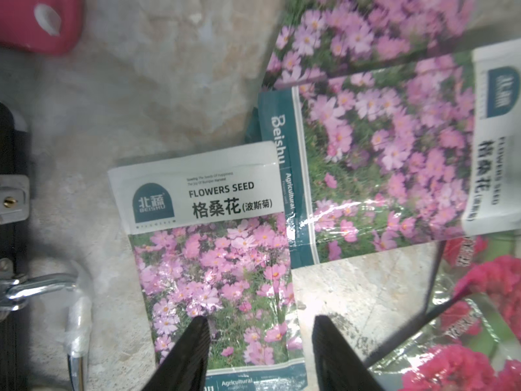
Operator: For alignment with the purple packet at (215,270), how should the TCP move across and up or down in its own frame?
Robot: 3.2 cm to the left, 2.5 cm down
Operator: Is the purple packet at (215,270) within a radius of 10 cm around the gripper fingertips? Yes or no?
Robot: yes
